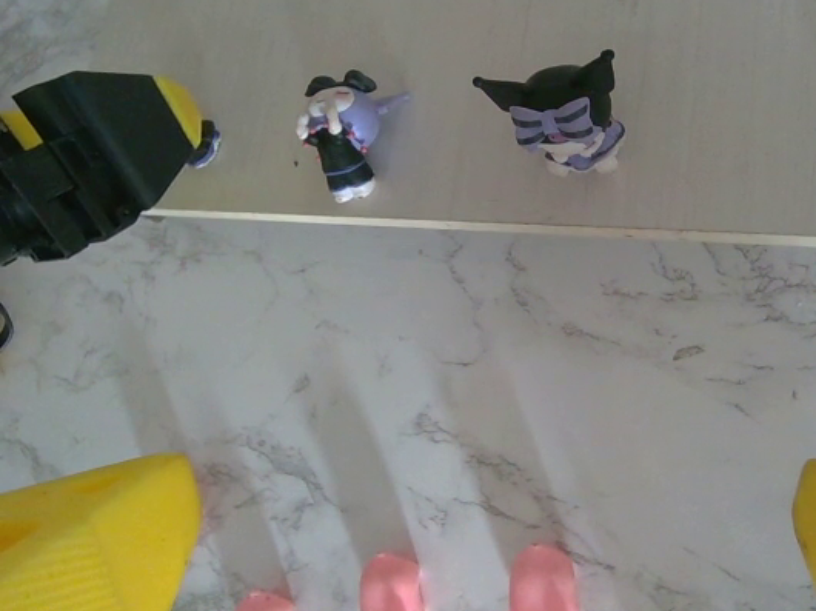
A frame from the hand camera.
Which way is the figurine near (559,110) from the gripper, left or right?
right

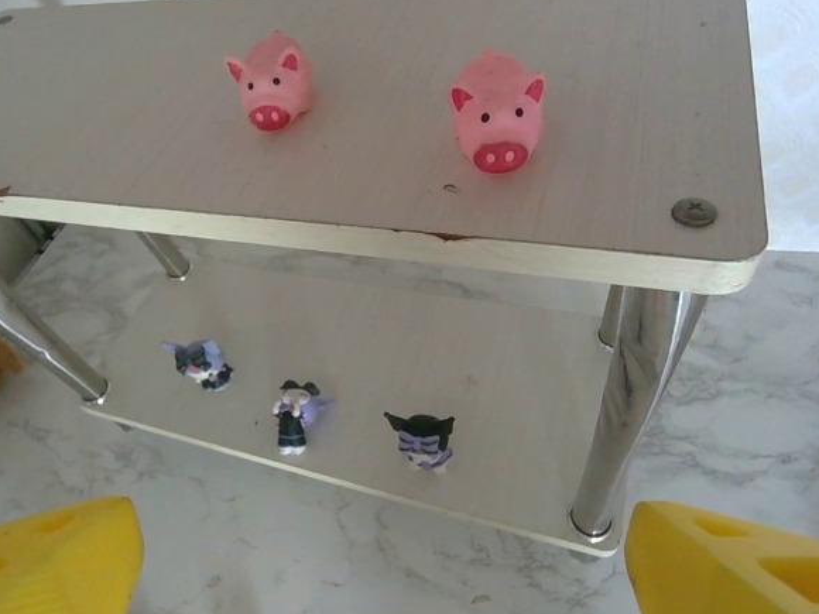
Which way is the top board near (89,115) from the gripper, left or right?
left

